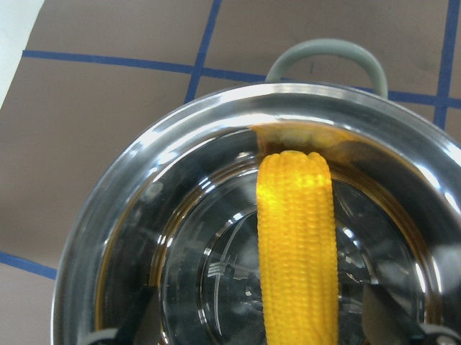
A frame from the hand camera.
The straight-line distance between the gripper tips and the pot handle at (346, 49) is 5.7 in.
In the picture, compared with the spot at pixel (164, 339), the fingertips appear higher.
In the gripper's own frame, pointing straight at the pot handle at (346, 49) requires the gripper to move up.
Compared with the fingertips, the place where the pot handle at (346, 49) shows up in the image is higher.
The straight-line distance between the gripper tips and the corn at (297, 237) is 2.1 in.
